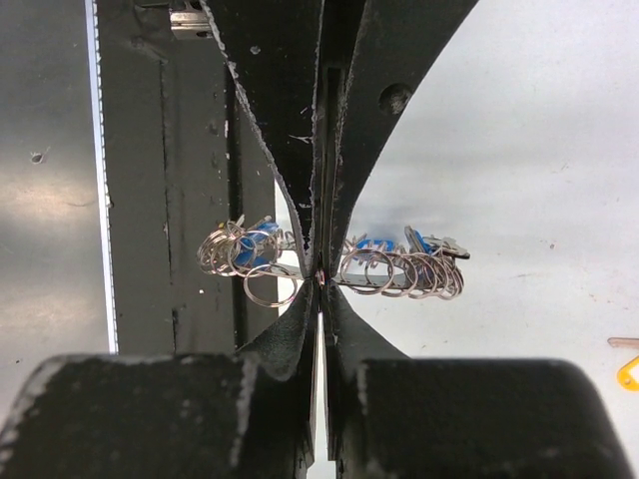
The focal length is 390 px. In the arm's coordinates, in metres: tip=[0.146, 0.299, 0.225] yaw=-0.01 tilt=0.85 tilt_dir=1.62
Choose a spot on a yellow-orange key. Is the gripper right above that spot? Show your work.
Yellow-orange key: pixel (624, 381)
Spot straight below the gripper: (337, 250)
Gap right in the image ~ 0.260 m
Gap up in the image ~ -0.119 m
Image right, in the arm's axes = (cos(yaw), sin(yaw)) = (cos(-0.01), sin(-0.01)) = (1.000, -0.010)
Image up, in the arm's axes = (-sin(yaw), cos(yaw)) = (0.010, 1.000)
Move = gap right * image right + gap up * image up = 0.260 * (1.000, -0.010) + (-0.119) * (0.010, 1.000) = (0.259, -0.122) m
Target = tip + move = (0.146, 0.299) + (0.259, -0.122) = (0.405, 0.177) m
Length of the move = sqrt(0.259**2 + (-0.122)**2) = 0.286 m
Lined up (within 0.02 m)? 0.286 >= 0.02, so no
